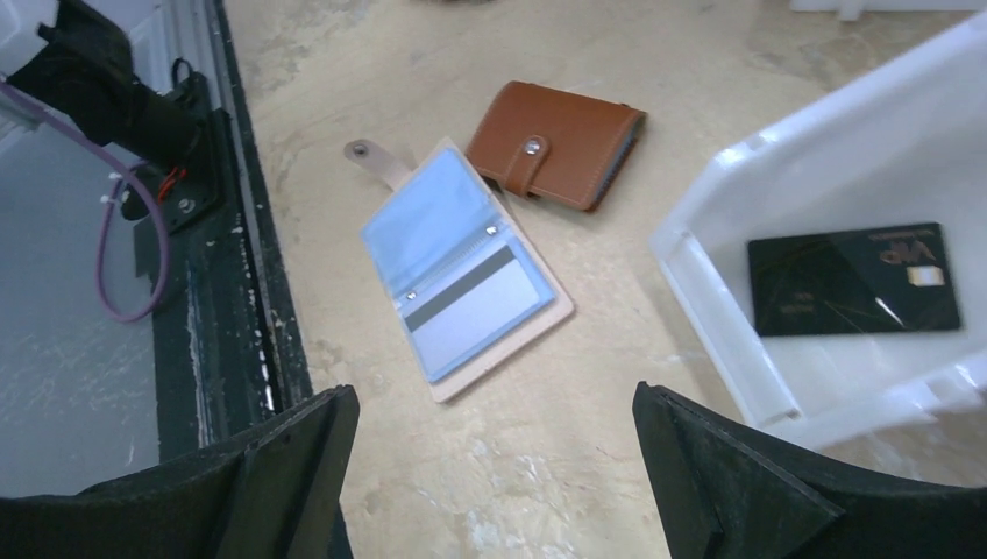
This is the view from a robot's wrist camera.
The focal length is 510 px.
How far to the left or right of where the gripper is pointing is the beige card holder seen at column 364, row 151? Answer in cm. 10.2 cm to the left
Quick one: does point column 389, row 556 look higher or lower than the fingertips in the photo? Lower
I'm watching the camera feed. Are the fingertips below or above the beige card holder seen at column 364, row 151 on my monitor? Below
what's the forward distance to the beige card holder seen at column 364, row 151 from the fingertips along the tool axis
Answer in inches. Approximately 10.0 in
